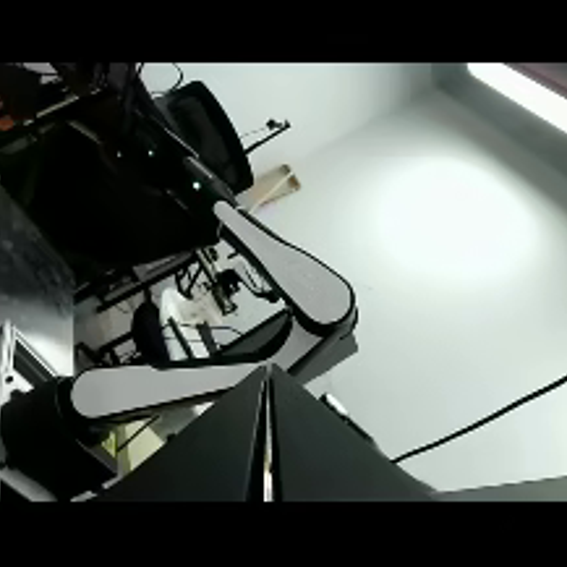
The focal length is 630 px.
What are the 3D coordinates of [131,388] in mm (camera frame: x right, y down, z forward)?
(-165, 114, 680)

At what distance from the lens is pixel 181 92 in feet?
4.853

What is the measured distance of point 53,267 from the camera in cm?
115.6

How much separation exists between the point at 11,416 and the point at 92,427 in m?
0.091

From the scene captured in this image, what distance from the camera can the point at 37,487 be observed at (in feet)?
2.259

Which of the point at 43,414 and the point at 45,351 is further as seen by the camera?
the point at 45,351

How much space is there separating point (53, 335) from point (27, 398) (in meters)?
0.318

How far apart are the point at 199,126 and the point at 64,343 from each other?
28.62 inches

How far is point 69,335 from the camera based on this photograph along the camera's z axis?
1.063 m

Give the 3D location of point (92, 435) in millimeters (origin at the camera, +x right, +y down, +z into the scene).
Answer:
(-212, 169, 689)

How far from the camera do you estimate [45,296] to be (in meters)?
1.049

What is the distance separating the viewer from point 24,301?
3.124ft

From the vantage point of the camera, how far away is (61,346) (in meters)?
1.008

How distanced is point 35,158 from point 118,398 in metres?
0.840

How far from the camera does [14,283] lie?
37.30 inches

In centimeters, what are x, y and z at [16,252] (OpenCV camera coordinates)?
(-43.7, -5.2, 101.8)

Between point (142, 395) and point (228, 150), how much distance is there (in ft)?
3.484

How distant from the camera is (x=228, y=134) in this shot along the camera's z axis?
62.96 inches

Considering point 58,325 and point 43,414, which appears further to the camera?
point 58,325

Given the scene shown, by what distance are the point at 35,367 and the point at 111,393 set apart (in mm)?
229
